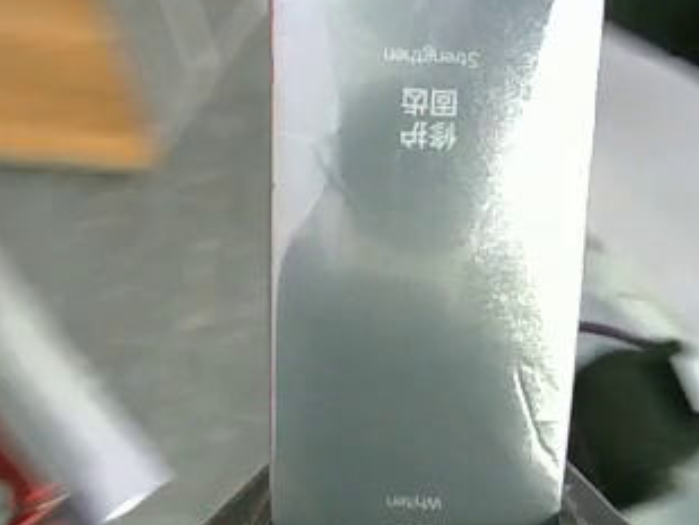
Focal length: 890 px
1. distance camera the spot at pixel (598, 155)
Use centimetres.
75.2 centimeters.
2. In the actual world, the spot at pixel (268, 62) is how far from the spot at pixel (238, 283) in centimetres?
20.0 centimeters.
3. Can you measure the spot at pixel (478, 236) to the spot at pixel (643, 238) in centimetres?
73.0 centimeters.
4. I need to know which is nearer the camera, the spot at pixel (268, 62) or the spot at pixel (478, 236).
The spot at pixel (478, 236).
5. So how far away from us is the spot at pixel (372, 304) in this picture in centimetres?
10.5 centimeters.
6. Which one is farther, camera-wise: the spot at pixel (643, 238) or the spot at pixel (363, 75)?
The spot at pixel (643, 238).
